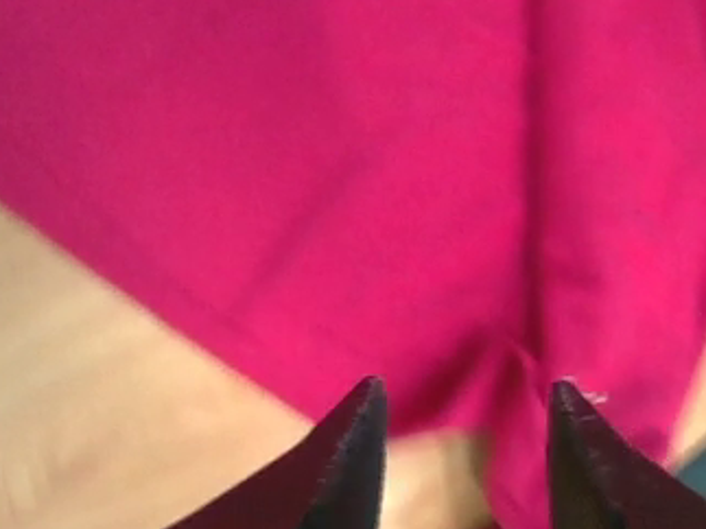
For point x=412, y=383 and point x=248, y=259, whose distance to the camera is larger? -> point x=412, y=383
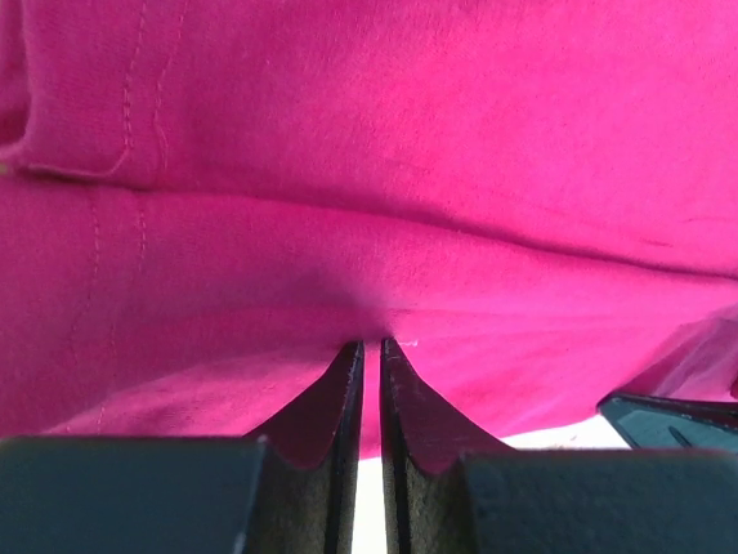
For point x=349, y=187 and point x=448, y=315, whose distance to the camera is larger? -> point x=448, y=315
